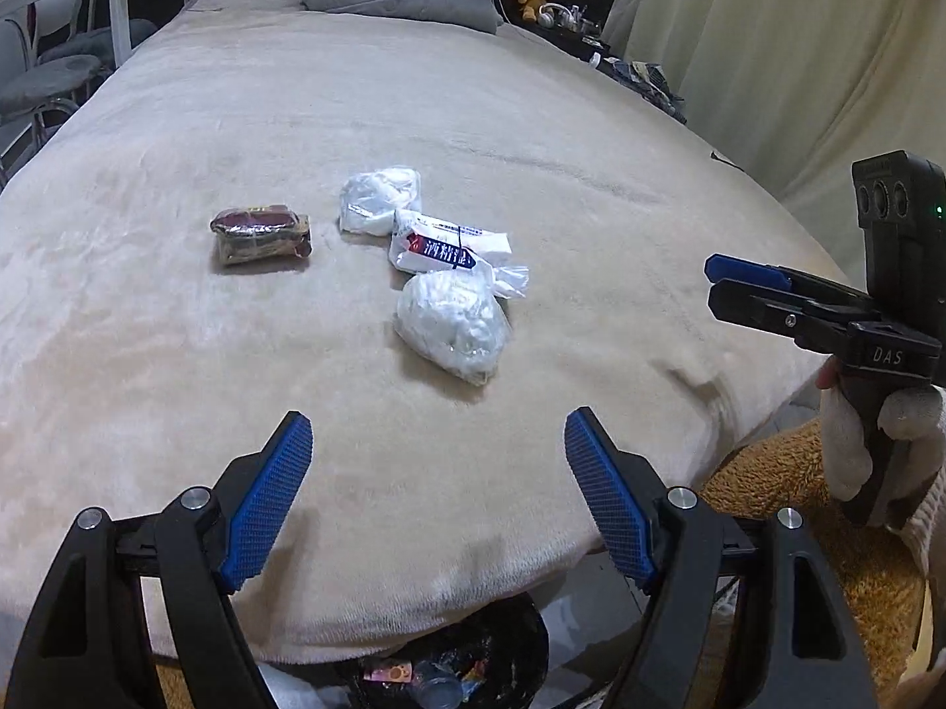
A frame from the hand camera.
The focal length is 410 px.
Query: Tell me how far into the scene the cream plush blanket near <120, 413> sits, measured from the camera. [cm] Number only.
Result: 14
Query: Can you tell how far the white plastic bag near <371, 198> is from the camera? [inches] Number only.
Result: 10
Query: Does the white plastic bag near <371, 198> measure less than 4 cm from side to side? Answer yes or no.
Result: No
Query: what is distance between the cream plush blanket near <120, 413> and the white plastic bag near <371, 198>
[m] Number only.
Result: 0.19
